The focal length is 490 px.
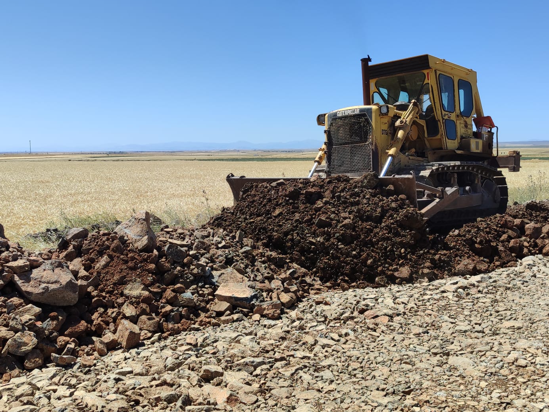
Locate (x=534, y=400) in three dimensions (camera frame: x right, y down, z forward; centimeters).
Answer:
(214, 161, 404)

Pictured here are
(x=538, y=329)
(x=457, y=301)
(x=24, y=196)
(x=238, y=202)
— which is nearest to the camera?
(x=538, y=329)

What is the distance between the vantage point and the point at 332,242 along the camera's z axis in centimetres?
833

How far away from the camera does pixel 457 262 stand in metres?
8.56

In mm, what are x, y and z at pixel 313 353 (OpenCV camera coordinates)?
(420, 1613, 5325)

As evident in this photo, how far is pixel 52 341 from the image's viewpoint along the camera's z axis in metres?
5.30

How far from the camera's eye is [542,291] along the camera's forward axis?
23.9 feet

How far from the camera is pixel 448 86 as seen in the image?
12.1m

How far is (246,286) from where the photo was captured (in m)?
6.83

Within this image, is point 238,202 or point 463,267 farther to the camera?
point 238,202

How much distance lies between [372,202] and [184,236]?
340 centimetres

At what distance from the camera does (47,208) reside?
21617mm

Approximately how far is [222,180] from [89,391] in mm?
37985

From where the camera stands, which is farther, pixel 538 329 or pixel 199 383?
pixel 538 329

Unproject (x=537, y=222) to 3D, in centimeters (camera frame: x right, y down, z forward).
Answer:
(572, 37, 1084)

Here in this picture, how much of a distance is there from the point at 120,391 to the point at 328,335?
2.44 m

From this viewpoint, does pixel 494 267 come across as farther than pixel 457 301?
Yes

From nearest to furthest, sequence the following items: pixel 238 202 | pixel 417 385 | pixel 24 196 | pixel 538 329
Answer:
pixel 417 385 → pixel 538 329 → pixel 238 202 → pixel 24 196

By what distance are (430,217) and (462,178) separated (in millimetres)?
2854

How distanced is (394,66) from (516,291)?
21.0 feet

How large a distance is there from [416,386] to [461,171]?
8.25 meters

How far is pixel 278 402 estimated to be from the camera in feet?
14.0

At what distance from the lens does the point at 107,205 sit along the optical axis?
22.4 metres
